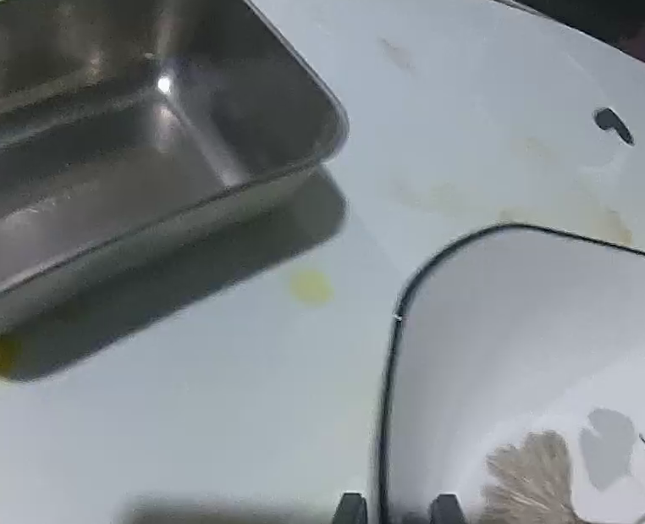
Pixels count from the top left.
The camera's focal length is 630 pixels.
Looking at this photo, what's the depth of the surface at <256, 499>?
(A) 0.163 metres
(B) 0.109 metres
A

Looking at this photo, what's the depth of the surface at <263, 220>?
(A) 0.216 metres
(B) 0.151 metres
A

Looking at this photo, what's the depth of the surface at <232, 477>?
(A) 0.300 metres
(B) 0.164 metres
B

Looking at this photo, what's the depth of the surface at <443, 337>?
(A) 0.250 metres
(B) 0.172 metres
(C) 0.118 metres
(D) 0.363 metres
B

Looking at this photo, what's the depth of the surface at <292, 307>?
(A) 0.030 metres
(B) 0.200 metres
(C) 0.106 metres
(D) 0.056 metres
B

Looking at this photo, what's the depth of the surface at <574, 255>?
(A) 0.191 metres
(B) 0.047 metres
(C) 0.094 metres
A

